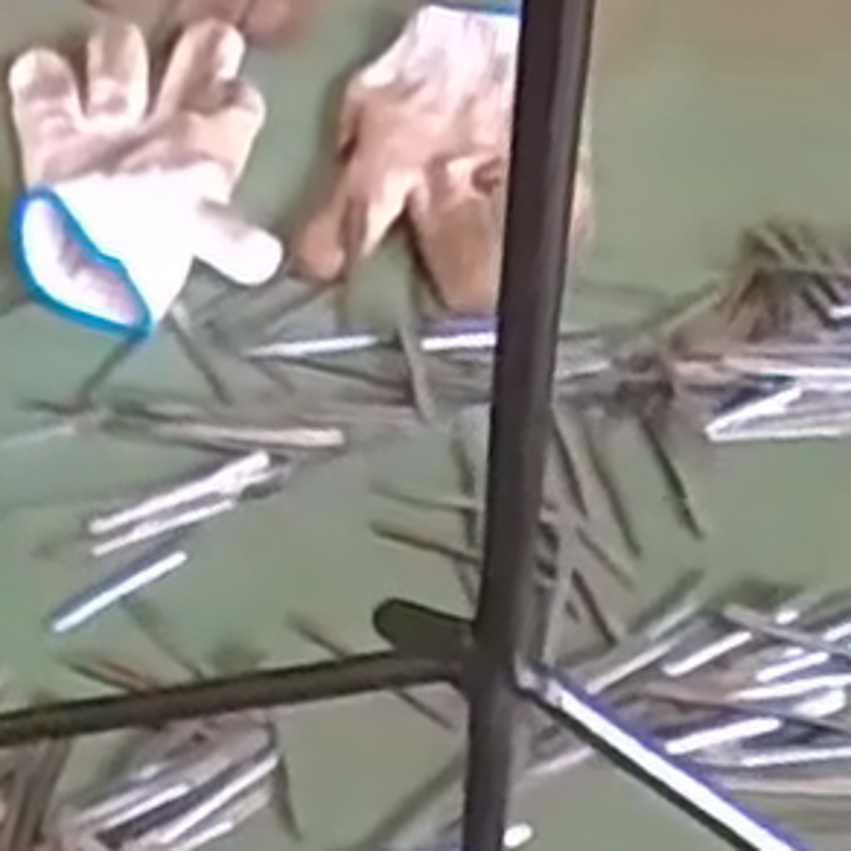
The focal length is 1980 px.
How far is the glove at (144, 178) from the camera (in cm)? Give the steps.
Endpoints: (134, 25), (134, 335)
Physical size ≈ 12.6 cm
Size in pixels = 335 - 25 = 310 px
Depth = focal length × physical size / size in pixels = 1980 × 12.6 / 310 = 80.5 cm
